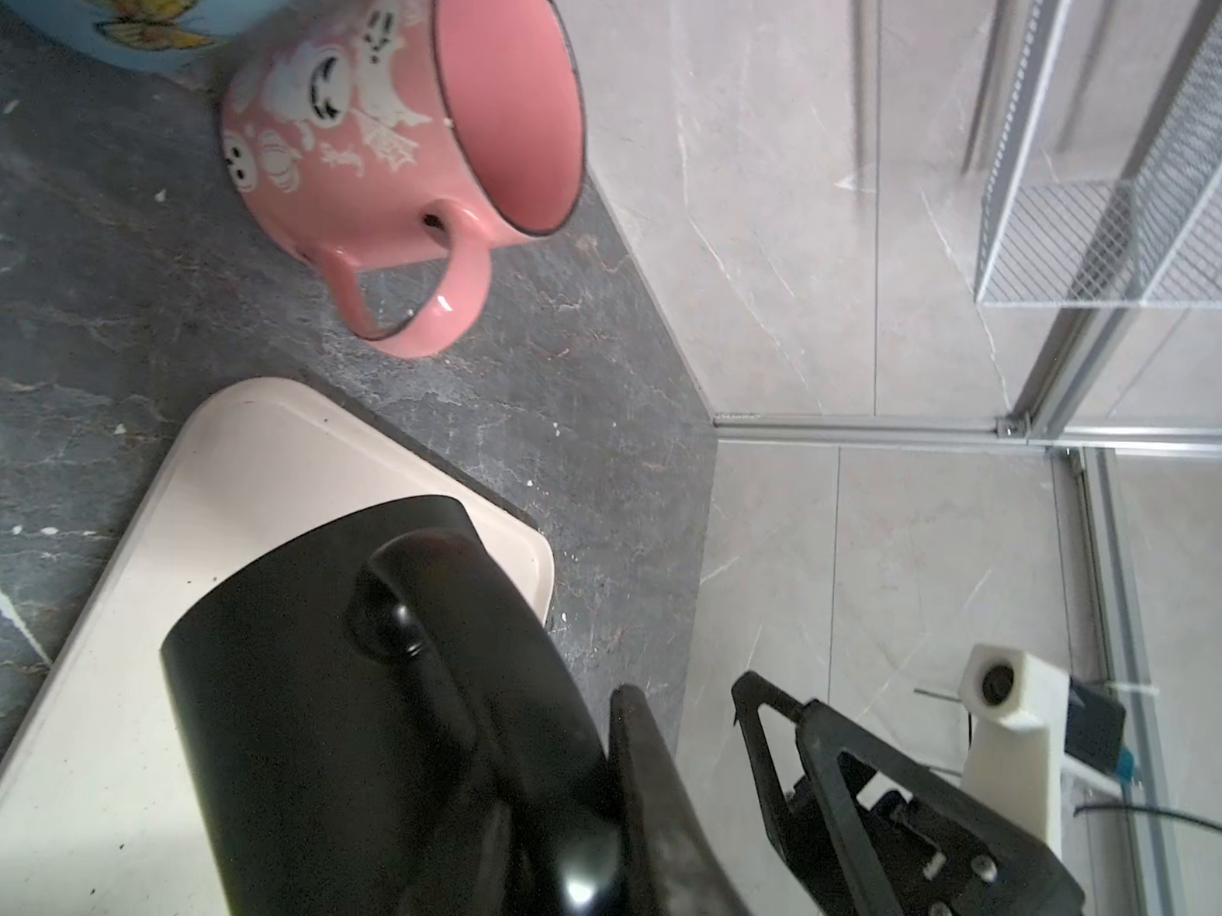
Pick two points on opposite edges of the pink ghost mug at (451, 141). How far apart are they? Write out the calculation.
Actual size ≈ 13.5 cm
Opposite edges: (282, 246), (574, 66)
Size in pixels = √((574 - 282)² + (246 - 66)²) = 343 px
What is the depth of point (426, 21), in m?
0.142
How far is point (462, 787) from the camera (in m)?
0.066
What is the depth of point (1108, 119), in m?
0.367
